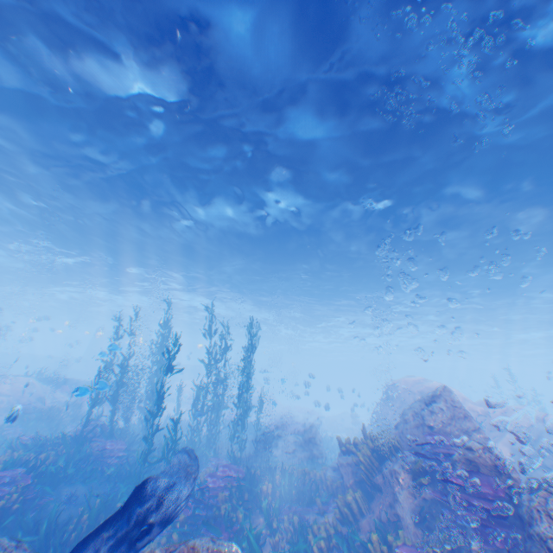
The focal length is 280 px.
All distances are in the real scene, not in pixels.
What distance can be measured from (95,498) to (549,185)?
2088cm

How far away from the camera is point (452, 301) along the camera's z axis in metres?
25.5

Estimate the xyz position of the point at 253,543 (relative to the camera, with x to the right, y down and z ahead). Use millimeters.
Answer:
(-581, 6767, 7020)

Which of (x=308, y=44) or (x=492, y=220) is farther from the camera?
(x=492, y=220)

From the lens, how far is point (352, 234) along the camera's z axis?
15914mm

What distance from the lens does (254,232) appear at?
16500mm

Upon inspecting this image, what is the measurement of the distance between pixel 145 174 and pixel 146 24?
6278 millimetres

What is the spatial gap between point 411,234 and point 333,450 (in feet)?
54.6

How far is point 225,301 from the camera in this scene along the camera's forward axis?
31.6 metres

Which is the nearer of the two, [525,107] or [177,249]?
[525,107]

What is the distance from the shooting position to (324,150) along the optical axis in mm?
10477

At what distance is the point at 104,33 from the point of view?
7410mm

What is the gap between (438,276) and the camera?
20.3 meters

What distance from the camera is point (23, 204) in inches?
617

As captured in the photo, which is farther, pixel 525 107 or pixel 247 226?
pixel 247 226

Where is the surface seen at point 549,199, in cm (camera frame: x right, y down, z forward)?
(1182, -334, 1195)

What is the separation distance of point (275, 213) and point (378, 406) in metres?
15.6

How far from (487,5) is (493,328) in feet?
121

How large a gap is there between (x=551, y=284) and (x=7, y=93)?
31.9 metres

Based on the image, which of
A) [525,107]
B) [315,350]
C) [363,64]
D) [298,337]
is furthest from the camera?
[315,350]

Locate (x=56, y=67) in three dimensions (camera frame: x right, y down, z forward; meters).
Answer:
(-6.65, -6.31, 8.36)

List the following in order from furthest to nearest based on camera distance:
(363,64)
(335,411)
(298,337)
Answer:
(335,411) → (298,337) → (363,64)

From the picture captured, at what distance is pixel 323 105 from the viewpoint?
882cm
